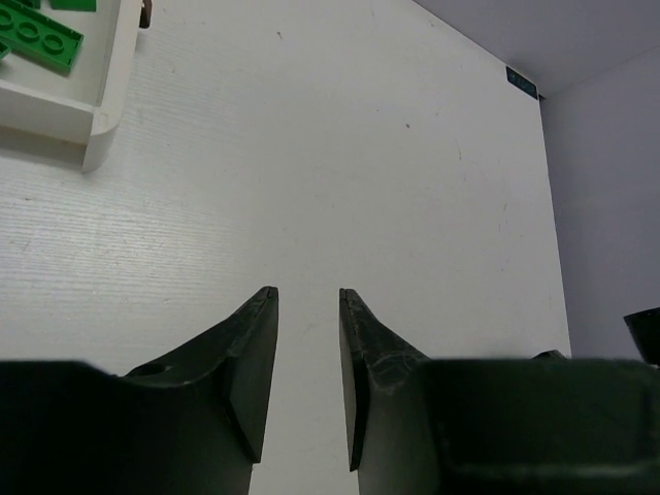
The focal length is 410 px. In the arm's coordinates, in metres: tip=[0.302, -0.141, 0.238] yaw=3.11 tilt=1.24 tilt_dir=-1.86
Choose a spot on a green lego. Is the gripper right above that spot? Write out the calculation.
Green lego: at (28, 31)
Going straight down, the gripper lands at: (150, 331)
Offset right in the picture ~ -0.116 m
Offset up in the picture ~ 0.213 m
Picture right, in the arm's axes = (cos(yaw), sin(yaw)) = (cos(3.11), sin(3.11)) = (-1.000, 0.032)
Picture up, in the arm's axes = (-sin(yaw), cos(yaw)) = (-0.032, -1.000)
Move = offset right * picture right + offset up * picture up = -0.116 * (-1.000, 0.032) + 0.213 * (-0.032, -1.000) = (0.109, -0.217) m
Goal = tip + move = (0.302, -0.141) + (0.109, -0.217) = (0.411, -0.358) m
Length of the move = sqrt(0.109**2 + (-0.217)**2) = 0.243 m
Lined up (within 0.02 m)? 0.243 >= 0.02, so no
